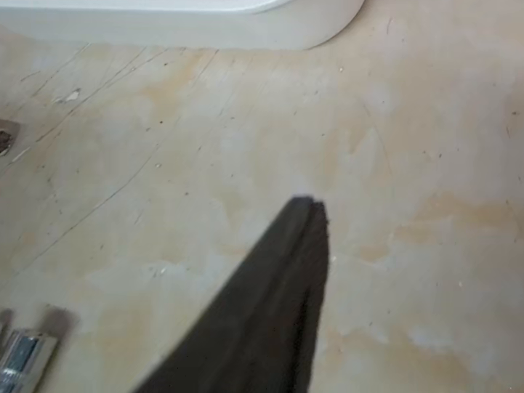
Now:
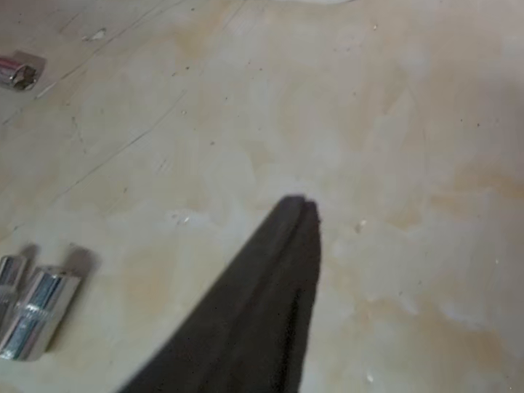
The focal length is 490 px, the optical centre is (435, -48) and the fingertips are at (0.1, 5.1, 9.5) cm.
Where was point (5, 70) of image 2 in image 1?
out of view
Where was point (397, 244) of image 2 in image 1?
[366, 276]
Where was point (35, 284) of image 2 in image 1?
[12, 348]
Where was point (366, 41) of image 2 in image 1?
[333, 83]
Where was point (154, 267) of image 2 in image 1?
[131, 321]
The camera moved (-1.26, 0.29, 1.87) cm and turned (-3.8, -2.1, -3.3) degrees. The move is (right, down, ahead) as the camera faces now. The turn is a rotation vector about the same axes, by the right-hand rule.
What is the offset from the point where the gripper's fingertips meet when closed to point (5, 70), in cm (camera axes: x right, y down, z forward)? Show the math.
Match in image 1: out of view, so can't triangulate
Depth ≈ 24.3 cm
Right of the camera ≈ -21.4 cm
Down from the camera ≈ 5.5 cm
From the fingertips = (right, down, depth) - fingertips = (-21.4, 5.5, 24.3) - (0.1, 5.1, 9.5) = (-21.5, 0.4, 14.8) cm
Would closing now pinch that exact spot? no
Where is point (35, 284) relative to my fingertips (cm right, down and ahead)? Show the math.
Match in image 1: (12, 348)
Lens distortion: small, but non-square pixels can throw off triangulation
Depth ≈ 19.1 cm
Right of the camera ≈ -15.7 cm
Down from the camera ≈ 12.1 cm
From the fingertips = (right, down, depth) - fingertips = (-15.7, 12.1, 19.1) - (0.1, 5.1, 9.5) = (-15.8, 7.0, 9.6) cm
Would closing now pinch that exact spot? no
